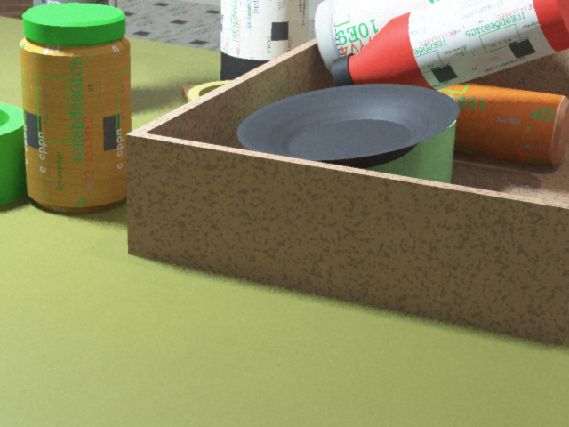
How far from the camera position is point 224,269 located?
0.681 m

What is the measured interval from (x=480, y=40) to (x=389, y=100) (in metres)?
0.071

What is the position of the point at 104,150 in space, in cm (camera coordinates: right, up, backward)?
(-11.5, 4.0, -75.2)

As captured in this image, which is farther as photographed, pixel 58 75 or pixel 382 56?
pixel 382 56

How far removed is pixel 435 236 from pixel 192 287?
0.464 ft

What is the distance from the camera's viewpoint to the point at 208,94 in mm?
764

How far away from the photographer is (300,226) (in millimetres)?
651

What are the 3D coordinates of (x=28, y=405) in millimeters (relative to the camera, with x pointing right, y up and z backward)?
(-118, -88, -538)

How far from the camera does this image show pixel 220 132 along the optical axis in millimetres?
778

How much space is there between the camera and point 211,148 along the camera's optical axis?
0.660 metres

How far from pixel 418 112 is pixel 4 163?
10.67 inches

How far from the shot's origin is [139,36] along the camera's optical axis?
5.383 m

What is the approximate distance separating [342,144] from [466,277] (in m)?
0.154

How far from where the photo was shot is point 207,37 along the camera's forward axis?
17.701 feet

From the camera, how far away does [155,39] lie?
5326mm

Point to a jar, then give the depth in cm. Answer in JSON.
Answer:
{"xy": [76, 106], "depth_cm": 73.4}

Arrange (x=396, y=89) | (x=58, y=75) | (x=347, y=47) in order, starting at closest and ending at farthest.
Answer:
1. (x=58, y=75)
2. (x=396, y=89)
3. (x=347, y=47)
